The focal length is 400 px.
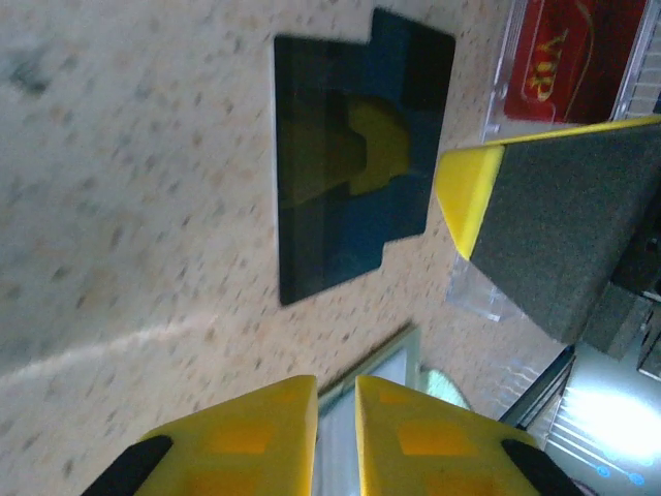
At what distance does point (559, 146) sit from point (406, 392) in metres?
0.070

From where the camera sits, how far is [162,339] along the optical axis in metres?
0.111

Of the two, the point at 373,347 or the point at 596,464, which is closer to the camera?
the point at 373,347

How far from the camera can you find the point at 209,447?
2.49 inches

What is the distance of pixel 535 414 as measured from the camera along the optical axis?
0.548 m

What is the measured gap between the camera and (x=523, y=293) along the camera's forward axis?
0.366ft

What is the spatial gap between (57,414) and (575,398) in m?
0.761

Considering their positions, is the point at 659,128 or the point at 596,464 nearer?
the point at 659,128

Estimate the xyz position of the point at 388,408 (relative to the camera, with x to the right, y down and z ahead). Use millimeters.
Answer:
(11, 29, 72)

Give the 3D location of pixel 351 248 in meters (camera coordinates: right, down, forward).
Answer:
(0.008, 0.000, 0.158)

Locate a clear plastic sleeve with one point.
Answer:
(474, 295)

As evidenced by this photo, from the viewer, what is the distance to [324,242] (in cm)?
14.6

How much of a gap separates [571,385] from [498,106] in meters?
0.629

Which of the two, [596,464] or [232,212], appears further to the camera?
[596,464]

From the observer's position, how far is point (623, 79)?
6.63 inches

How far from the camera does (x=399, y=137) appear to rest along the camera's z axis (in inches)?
6.25

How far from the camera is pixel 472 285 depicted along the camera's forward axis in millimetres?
239

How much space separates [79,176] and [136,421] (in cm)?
7.0

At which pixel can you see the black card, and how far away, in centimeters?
(351, 155), 14.3 centimeters

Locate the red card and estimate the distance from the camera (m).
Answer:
(553,62), 0.184 m
